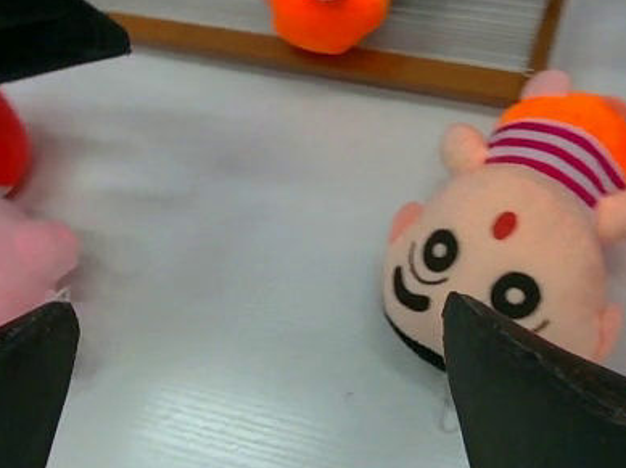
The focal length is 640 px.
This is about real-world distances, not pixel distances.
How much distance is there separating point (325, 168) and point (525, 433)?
0.34 meters

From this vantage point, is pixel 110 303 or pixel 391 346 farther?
pixel 110 303

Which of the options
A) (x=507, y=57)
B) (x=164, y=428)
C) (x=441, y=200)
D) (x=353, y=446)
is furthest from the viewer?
(x=507, y=57)

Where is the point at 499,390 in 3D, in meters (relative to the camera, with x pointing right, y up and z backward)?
(0.033, -0.027, -0.113)

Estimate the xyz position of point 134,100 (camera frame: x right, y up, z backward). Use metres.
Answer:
(-0.143, 0.107, -0.500)

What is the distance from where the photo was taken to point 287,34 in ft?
1.43

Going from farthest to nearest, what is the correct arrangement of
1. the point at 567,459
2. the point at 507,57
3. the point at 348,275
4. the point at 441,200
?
1. the point at 507,57
2. the point at 348,275
3. the point at 441,200
4. the point at 567,459

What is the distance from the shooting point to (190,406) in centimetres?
37.4

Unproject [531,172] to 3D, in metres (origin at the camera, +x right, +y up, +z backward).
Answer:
(0.106, 0.030, -0.313)

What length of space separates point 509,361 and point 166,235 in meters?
0.35

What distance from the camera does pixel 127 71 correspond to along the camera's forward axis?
0.52m

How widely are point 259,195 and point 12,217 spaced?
0.16 metres

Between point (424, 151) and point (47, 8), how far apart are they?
25.0 centimetres

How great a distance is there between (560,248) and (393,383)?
125 mm

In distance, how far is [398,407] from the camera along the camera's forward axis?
1.162 ft

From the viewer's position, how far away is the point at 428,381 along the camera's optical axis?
35.8cm

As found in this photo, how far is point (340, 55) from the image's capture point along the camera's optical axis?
0.45 metres

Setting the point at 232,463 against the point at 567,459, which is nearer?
the point at 567,459

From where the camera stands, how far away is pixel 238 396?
1.221ft

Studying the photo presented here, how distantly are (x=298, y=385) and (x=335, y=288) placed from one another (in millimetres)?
63

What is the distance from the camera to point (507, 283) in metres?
0.29

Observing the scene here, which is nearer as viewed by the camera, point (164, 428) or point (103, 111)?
point (164, 428)

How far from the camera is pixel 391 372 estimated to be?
364mm
